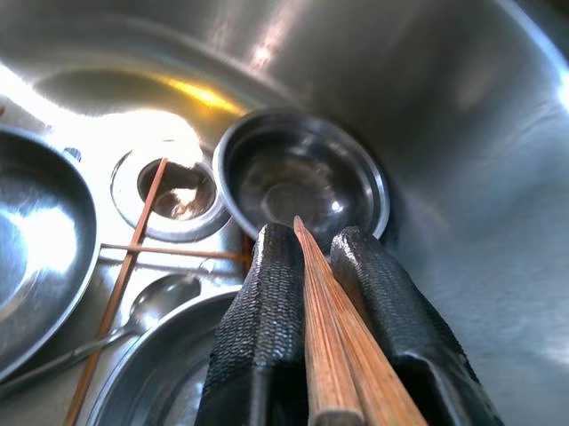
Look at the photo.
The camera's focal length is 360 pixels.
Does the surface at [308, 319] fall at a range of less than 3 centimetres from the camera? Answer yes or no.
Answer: No.
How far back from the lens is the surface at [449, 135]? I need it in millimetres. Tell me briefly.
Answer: The range from the camera to the surface at [449, 135] is 283 millimetres.
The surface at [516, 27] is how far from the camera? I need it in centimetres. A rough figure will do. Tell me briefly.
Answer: In camera coordinates, the surface at [516, 27] has a depth of 24 centimetres.
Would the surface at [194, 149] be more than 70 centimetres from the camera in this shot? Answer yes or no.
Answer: No.
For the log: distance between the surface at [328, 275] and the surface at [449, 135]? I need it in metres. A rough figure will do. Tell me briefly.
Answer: The distance of the surface at [328, 275] from the surface at [449, 135] is about 0.25 metres.
